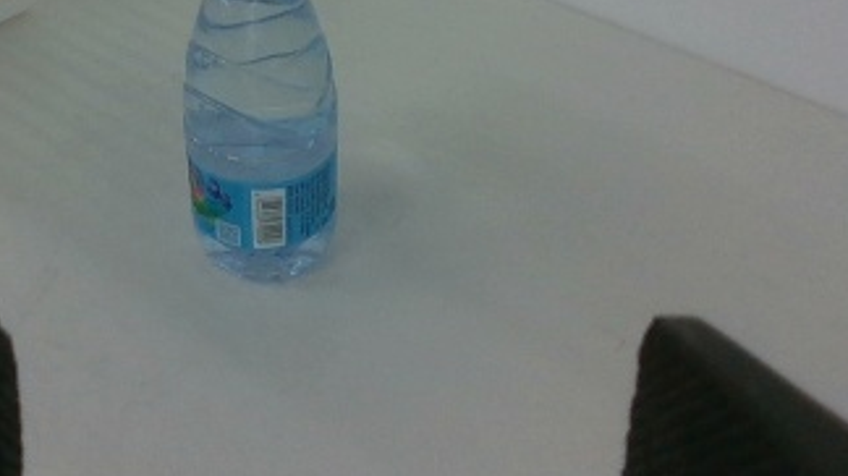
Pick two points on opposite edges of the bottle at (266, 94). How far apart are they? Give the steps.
Actual size ≈ 6.0 cm
Opposite edges: (184, 94), (336, 94)
Size in the image = 336 - 184 = 152 px
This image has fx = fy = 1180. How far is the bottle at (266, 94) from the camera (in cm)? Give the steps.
Distance from the camera = focal length * actual size / size in the image = 1180 * 6.0 / 152 = 46.6 cm
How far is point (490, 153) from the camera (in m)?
0.58
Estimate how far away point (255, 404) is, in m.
0.47
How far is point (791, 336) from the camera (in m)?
0.49
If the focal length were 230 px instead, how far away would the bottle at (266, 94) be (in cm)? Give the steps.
Distance from the camera = focal length * actual size / size in the image = 230 * 6.0 / 152 = 9.1 cm
